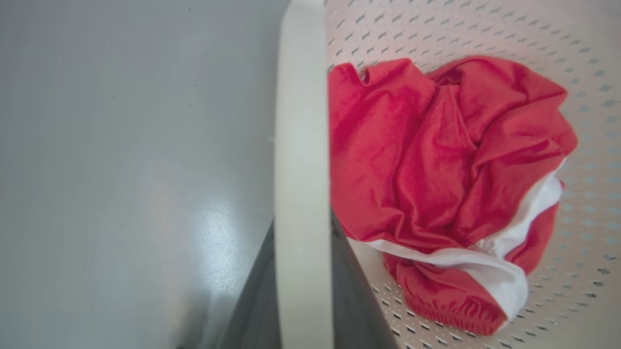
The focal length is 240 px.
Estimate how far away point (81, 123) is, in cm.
18.8
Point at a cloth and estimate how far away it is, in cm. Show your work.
Position in the image: (453, 141)
Edge pixels: (451, 63), (457, 326)
Size in the image = sqrt((457 - 451)**2 + (326 - 63)**2) = 263 px
Physical size ~ 19.2 cm
Depth = focal length * physical size / size in the image = 240 * 19.2 / 263 = 17.5 cm
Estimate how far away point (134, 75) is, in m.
0.196
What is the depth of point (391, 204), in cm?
19.2
